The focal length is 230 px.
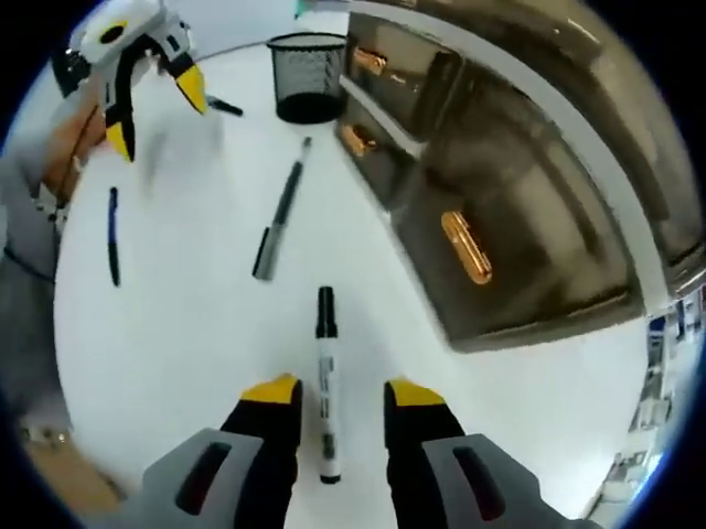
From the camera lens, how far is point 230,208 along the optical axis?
17.0 centimetres

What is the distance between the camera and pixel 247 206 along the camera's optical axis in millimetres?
173

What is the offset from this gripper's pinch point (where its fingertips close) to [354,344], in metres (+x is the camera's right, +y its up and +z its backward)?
(-0.006, 0.009, -0.020)

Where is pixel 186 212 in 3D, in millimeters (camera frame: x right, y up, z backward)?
(-139, 53, -165)

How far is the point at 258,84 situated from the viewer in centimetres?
25.2

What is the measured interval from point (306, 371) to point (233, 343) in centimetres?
5.2

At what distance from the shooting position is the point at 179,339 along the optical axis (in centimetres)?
13.1

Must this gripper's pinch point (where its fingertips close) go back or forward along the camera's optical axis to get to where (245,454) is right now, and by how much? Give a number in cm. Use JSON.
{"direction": "back", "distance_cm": 8.2}

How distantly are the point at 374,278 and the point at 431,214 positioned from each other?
6.3cm

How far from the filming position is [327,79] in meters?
0.170

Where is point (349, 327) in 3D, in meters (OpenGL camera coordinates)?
(0.002, -0.036, -0.151)

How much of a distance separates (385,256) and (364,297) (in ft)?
0.117

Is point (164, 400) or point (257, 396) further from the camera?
point (164, 400)

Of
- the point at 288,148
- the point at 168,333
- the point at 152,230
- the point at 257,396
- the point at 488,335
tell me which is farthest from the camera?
the point at 288,148

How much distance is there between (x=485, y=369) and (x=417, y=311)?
78 millimetres

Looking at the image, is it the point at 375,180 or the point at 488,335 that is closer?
the point at 488,335

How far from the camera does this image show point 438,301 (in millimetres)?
144

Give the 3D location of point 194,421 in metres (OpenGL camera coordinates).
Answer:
(-0.105, -0.104, -0.113)

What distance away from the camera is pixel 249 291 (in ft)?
0.494

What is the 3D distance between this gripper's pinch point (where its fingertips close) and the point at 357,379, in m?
0.018

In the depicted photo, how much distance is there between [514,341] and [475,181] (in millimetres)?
77

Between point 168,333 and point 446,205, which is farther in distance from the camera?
point 168,333

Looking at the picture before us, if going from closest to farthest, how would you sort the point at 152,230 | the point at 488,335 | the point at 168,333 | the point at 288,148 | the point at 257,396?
the point at 257,396 → the point at 488,335 → the point at 168,333 → the point at 152,230 → the point at 288,148

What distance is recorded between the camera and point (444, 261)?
0.411 feet

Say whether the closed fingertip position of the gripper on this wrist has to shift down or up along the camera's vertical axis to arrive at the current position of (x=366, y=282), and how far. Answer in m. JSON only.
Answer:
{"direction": "up", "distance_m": 0.049}

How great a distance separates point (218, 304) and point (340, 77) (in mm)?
199

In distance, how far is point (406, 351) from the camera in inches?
5.89
